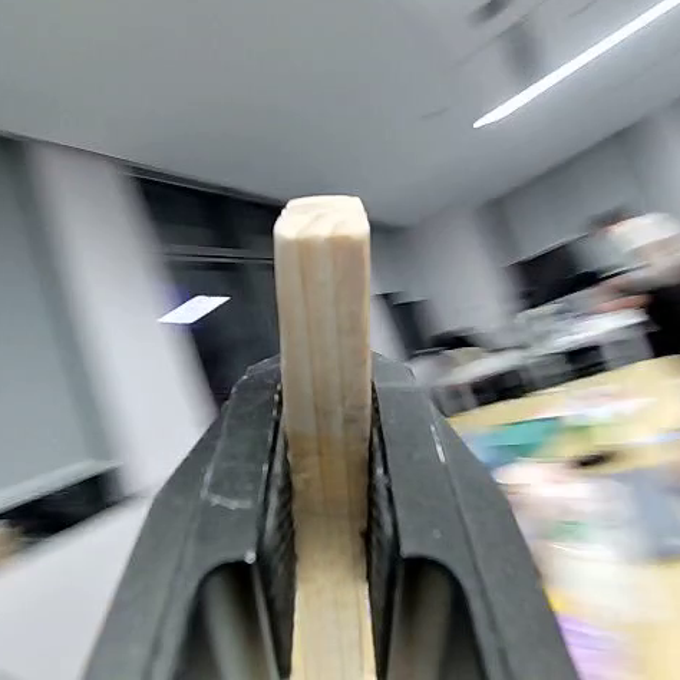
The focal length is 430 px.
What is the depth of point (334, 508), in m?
0.075
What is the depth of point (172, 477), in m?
0.063
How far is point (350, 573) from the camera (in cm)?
8.0
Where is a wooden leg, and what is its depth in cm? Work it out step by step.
Pixel: (326, 279)
Opposite edges: (285, 438), (369, 437)
Span in the image = sqrt((369 - 285)**2 + (438 - 437)**2) = 84 px
True span ~ 1.4 cm
Depth = focal length * true span / span in the image = 430 * 1.4 / 84 = 7.2 cm
